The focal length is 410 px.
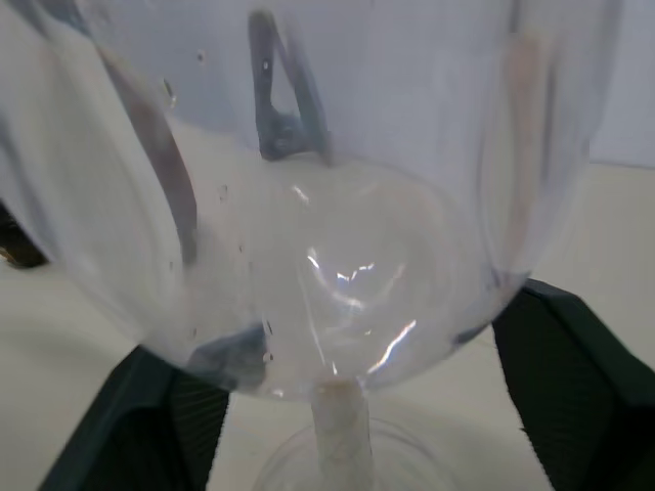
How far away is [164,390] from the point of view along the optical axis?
0.06m

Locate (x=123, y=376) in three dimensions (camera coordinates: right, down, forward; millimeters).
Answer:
(-34, 22, 67)

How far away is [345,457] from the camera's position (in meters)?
0.09

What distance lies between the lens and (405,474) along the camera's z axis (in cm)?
14.0

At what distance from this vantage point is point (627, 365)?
0.06 meters

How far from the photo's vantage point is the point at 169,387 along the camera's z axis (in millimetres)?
65

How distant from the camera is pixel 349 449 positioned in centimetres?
9.3

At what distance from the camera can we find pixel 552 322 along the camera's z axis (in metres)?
0.07

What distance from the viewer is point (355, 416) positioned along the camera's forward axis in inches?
3.75

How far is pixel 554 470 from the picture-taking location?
69mm
